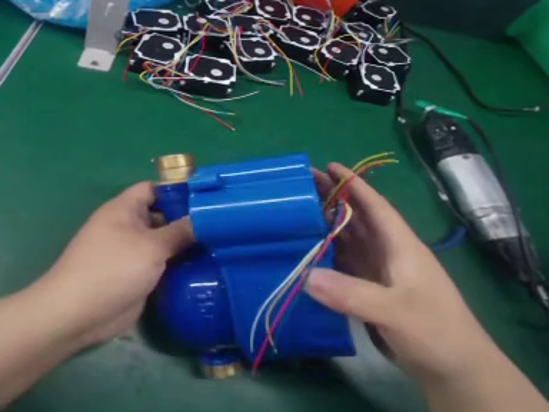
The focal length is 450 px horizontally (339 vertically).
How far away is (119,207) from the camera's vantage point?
0.820ft

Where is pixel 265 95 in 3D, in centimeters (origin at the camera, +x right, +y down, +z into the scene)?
(-0.7, -14.4, 43.8)

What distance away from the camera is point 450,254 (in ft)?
1.415

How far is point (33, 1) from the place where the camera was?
34.4cm

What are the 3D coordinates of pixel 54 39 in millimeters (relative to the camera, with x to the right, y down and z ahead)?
(-208, -206, 372)

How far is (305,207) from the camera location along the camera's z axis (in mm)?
211

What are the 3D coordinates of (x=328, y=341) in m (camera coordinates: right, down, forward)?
(0.023, 0.082, 0.254)

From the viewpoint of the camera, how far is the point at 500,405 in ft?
0.808

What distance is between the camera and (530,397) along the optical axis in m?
0.254

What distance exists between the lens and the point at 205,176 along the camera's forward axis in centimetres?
22.0

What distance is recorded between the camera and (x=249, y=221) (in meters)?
0.216

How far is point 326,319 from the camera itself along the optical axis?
0.804ft
